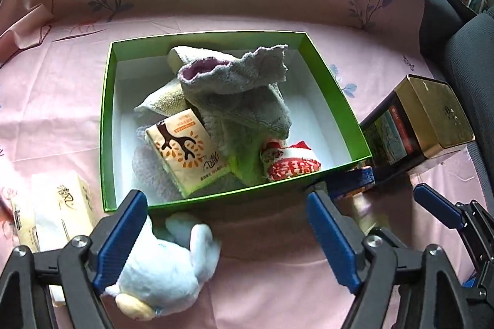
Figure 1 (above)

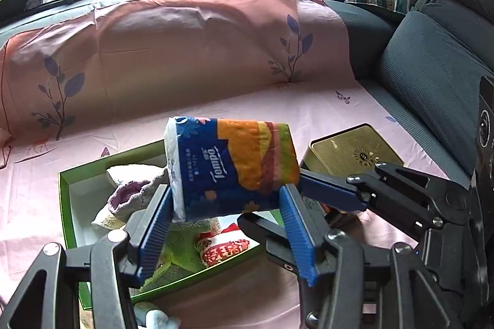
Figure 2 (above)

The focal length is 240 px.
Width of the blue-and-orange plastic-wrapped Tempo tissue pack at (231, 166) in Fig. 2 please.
I'd put it at 4.8cm.
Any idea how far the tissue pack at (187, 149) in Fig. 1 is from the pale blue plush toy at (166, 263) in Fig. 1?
Looks like 10.4cm.
